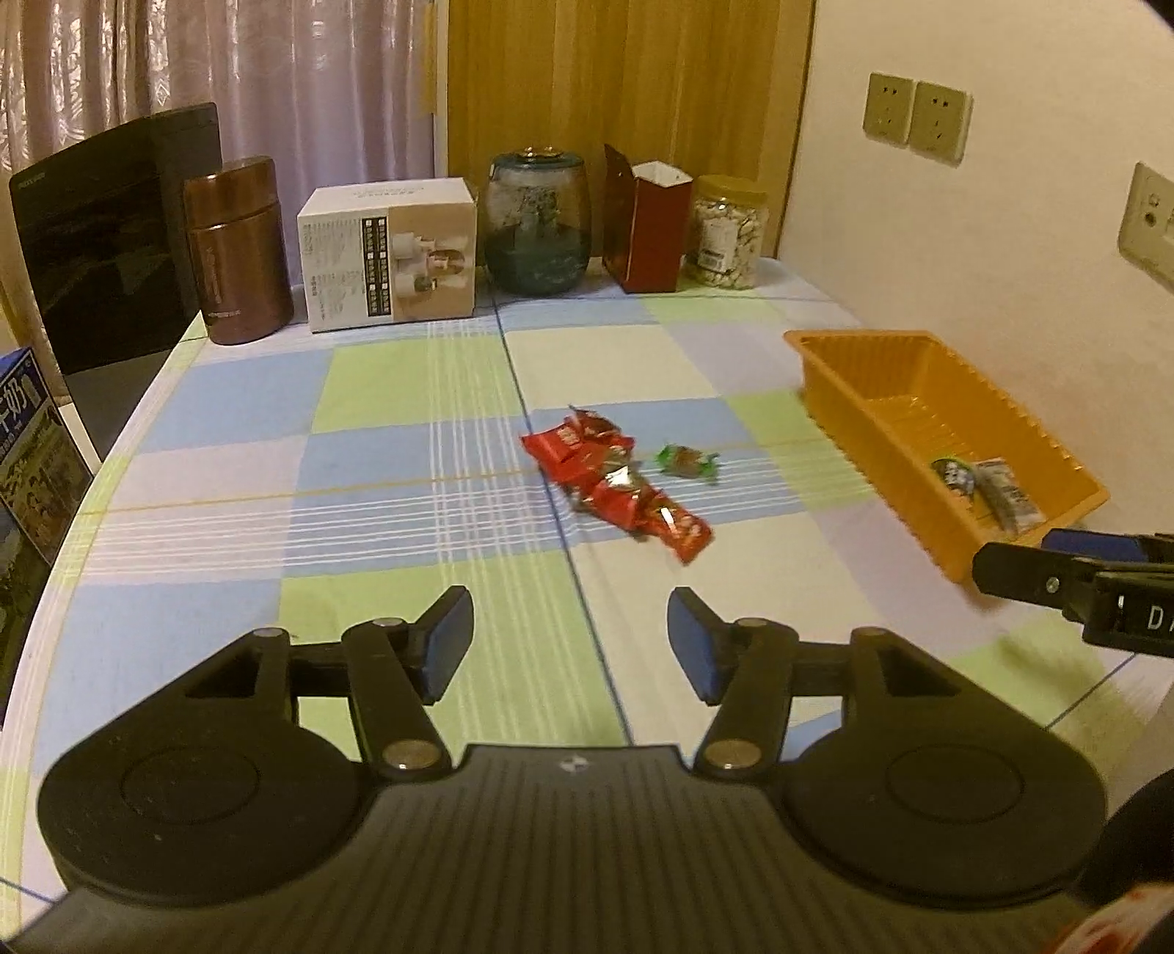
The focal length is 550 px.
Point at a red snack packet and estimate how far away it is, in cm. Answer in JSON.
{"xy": [687, 534], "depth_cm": 32.8}
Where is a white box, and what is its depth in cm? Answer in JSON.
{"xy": [389, 253], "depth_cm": 50.3}
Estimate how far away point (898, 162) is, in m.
0.503
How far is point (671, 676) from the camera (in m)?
0.266
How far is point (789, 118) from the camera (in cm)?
64.1
